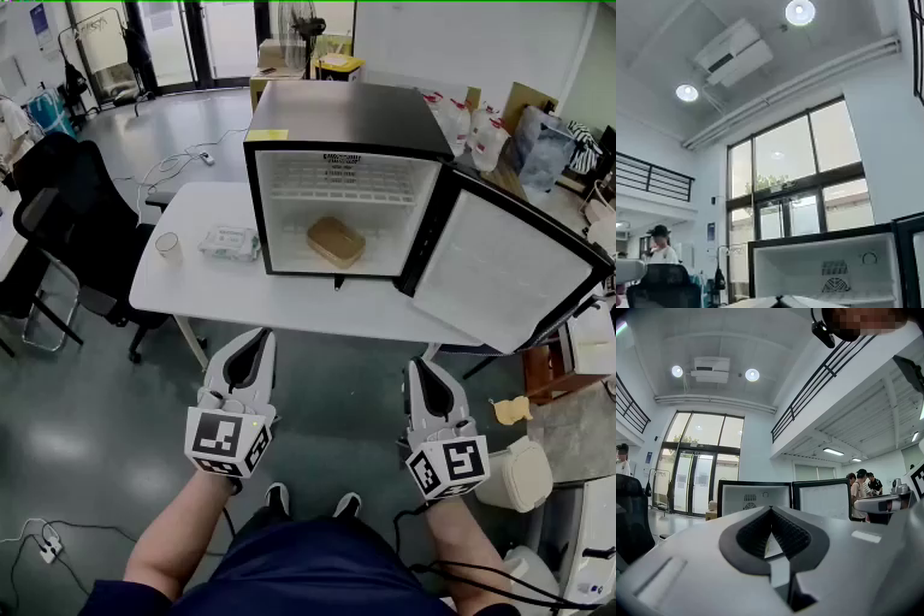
- pixel <709, 102> to the fridge at <827, 272> dist: 5.18 m
- pixel <619, 127> to pixel <717, 171> dist: 2.58 m
- pixel <684, 47> to pixel <632, 42> dist: 1.20 m
- pixel <713, 74> to pixel <825, 24> dist: 2.39 m
- the fridge at <827, 272> depth: 0.56 m
- nearer the camera, pixel <713, 74> or pixel <717, 171>: pixel <713, 74>
